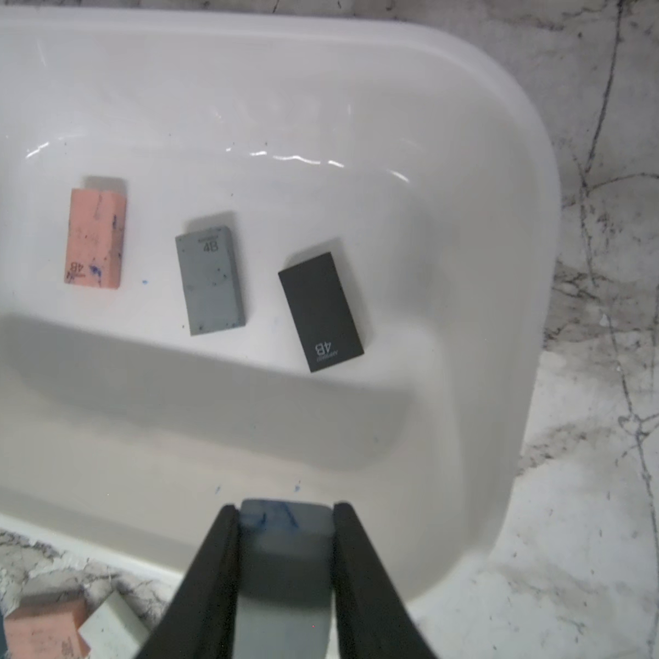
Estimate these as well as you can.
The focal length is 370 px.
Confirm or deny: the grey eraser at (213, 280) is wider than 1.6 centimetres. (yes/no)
Yes
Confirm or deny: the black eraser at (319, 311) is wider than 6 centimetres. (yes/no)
No
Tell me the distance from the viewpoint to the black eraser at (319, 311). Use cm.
16.0 centimetres
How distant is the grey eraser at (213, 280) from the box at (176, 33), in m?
0.085 metres
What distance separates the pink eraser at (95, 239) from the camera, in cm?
17.7 centimetres
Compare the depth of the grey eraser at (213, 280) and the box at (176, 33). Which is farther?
The grey eraser
